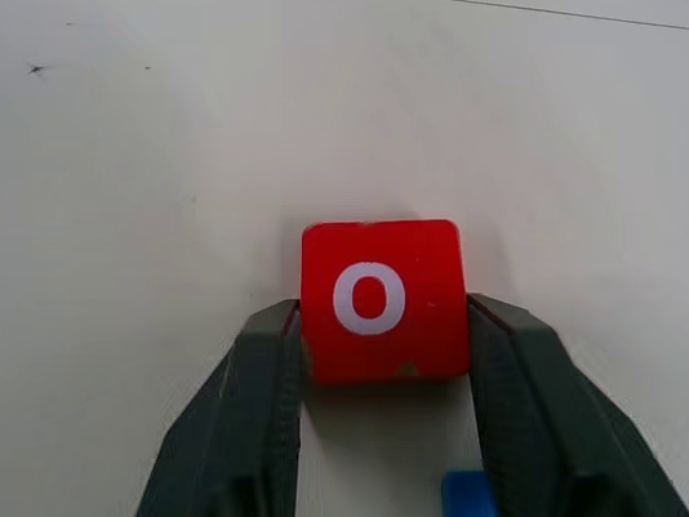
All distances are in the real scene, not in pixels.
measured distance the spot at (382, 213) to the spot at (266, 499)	6.9 cm
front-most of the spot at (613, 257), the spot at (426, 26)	The spot at (613, 257)
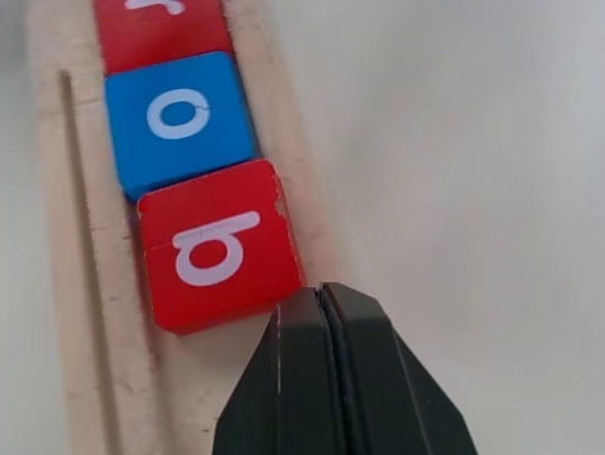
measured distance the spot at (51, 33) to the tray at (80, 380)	9.3 cm
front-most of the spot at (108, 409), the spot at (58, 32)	The spot at (108, 409)
